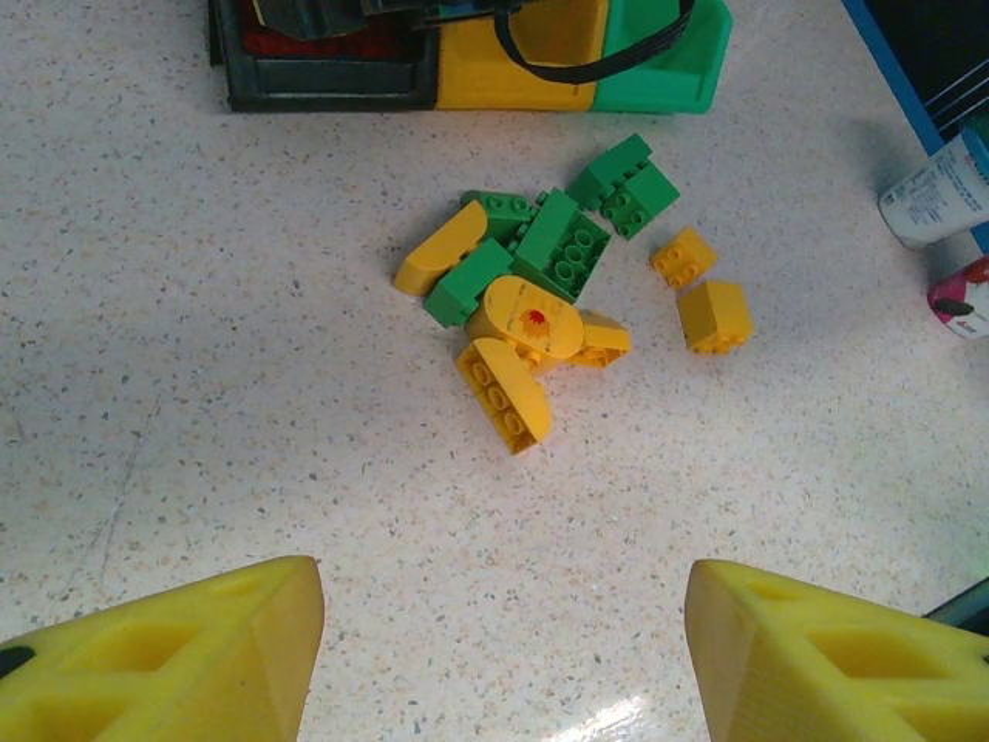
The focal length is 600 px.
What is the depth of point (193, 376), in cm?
28.8
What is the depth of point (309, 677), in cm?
9.0
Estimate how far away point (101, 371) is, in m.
0.274
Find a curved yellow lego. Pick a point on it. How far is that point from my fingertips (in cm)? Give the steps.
Where the fingertips would meet: pixel (502, 591), depth ≈ 9.3 cm
Curved yellow lego: pixel (461, 232), depth ≈ 34.1 cm
Forward = object depth − fingertip depth = 34.1 − 9.3 = 24.8 cm
Right of the fingertips ≈ -2.0 cm
Down from the fingertips ≈ -11.2 cm
Total distance = √(forward² + right² + down²) = √(24.8² + (-2.0)² + (-11.2)²) = 27.3 cm
